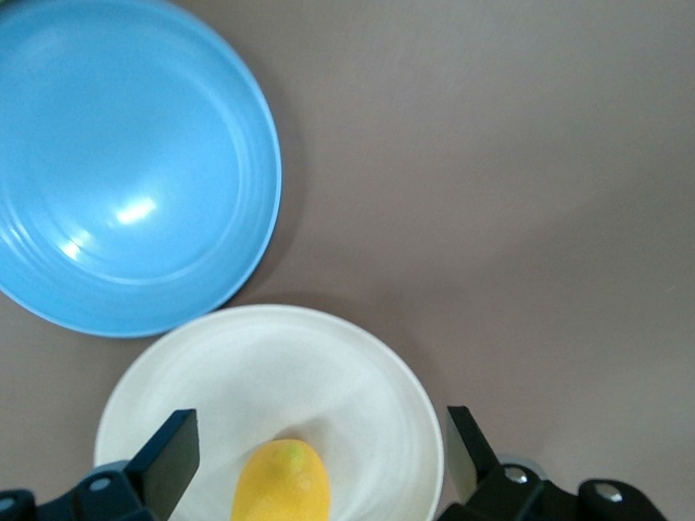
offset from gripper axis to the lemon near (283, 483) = 1.1 inches to the left, 3.1 inches down
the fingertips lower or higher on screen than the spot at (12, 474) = higher
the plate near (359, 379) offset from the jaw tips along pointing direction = 4.4 inches
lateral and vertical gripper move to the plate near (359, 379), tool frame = 0.7 inches to the right, 1.2 inches down
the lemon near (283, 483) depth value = 9.6 inches
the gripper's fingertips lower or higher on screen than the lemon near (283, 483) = higher
